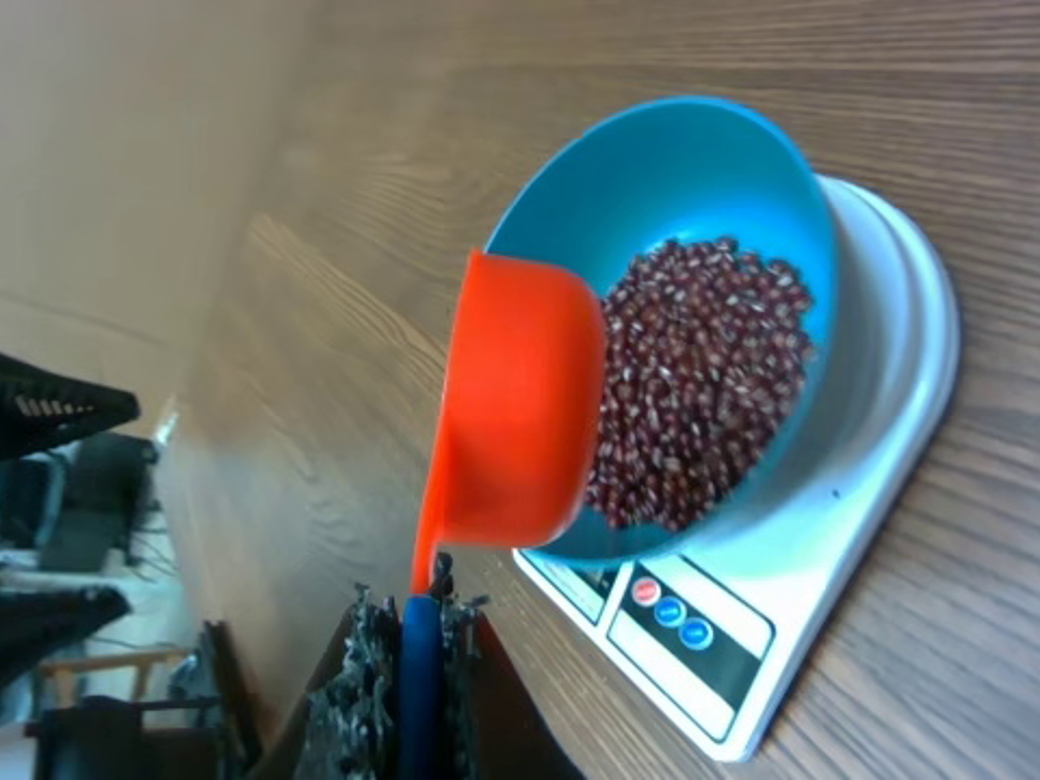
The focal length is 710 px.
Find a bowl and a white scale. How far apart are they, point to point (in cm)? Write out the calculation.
Bowl: pixel (683, 172), depth ≈ 27.8 cm
White scale: pixel (700, 616), depth ≈ 28.0 cm
Gap across the image ≈ 17.7 cm
Depth gap = 28.0 - 27.8 = 0.2 cm
Straight-line distance = √(gap across the image² + depth gap²) = √(17.7² + 0.2²) = 17.7 cm
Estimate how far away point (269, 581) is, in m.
0.647
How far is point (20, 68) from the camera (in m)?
0.777
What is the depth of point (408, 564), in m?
0.480
